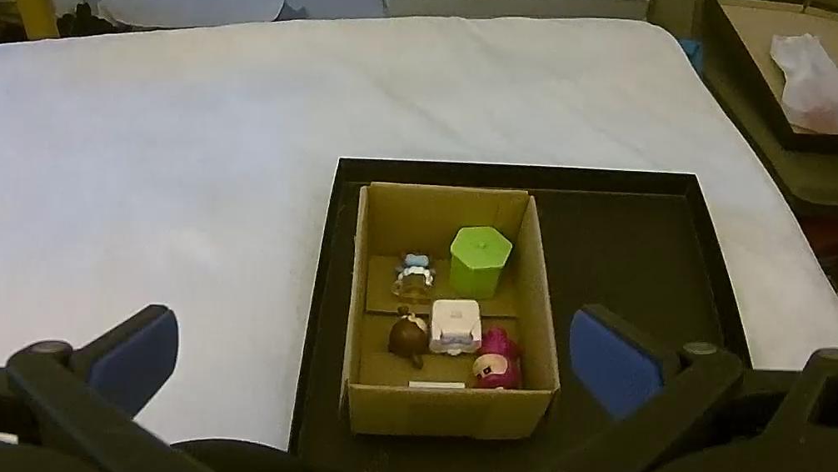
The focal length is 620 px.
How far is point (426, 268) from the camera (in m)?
0.553
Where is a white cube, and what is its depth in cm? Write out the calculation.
Pixel: (455, 325)
Opposite edges: (455, 299), (455, 355)
Size in the image = 355 − 299 = 56 px
Actual size ≈ 4.6 cm
Distance from the camera = focal length × actual size ÷ size in the image = 620 × 4.6 ÷ 56 = 50.9 cm
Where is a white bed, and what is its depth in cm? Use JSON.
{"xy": [92, 150], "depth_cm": 72.8}
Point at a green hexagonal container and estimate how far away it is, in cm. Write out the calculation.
Pixel: (480, 260)
Opposite edges: (450, 251), (501, 271)
Size in the image = √((501 − 450)² + (271 − 251)²) = 55 px
Actual size ≈ 4.8 cm
Distance from the camera = focal length × actual size ÷ size in the image = 620 × 4.8 ÷ 55 = 54.1 cm
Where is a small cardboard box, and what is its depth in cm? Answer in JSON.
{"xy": [538, 275], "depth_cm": 47.5}
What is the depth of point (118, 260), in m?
0.597
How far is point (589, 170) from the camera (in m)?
0.636
